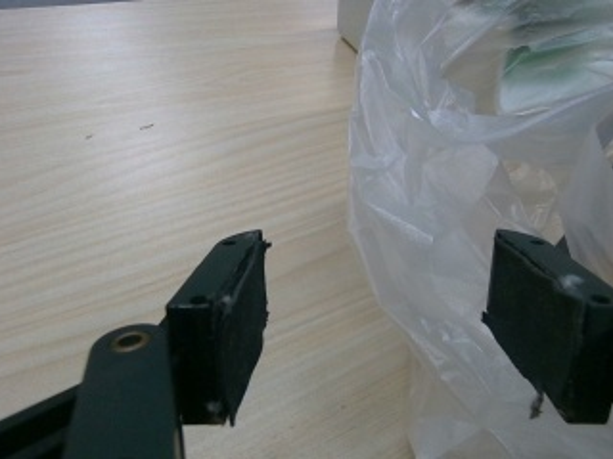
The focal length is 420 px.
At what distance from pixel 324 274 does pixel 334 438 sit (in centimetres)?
7.5

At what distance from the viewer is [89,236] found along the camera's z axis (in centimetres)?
21.2

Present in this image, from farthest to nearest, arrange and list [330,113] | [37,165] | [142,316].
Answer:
[330,113] > [37,165] > [142,316]

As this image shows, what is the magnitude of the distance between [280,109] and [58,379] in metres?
0.21

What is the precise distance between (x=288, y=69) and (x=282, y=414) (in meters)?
0.27

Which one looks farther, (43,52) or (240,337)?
(43,52)

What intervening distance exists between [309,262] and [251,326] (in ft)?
0.39

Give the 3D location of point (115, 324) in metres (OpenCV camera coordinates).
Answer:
(-0.079, 0.040, 0.181)

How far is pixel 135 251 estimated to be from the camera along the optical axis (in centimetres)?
20.7

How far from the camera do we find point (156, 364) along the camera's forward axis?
0.06 m

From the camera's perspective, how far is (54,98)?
288mm

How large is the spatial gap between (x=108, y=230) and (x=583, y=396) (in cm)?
20.9

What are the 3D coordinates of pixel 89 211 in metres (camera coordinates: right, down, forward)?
(-0.110, -0.009, 0.222)

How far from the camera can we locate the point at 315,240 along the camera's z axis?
0.22 meters

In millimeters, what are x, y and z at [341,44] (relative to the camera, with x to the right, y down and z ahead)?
(33, -168, 376)

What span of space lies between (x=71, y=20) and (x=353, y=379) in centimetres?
37.6

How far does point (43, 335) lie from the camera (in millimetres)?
176

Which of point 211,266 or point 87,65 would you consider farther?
point 87,65

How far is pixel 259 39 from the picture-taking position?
1.213ft

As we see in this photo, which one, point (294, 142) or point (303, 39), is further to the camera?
point (303, 39)

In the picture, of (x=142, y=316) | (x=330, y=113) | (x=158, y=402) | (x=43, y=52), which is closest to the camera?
(x=158, y=402)

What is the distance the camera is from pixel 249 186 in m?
0.24

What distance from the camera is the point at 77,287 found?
0.19m
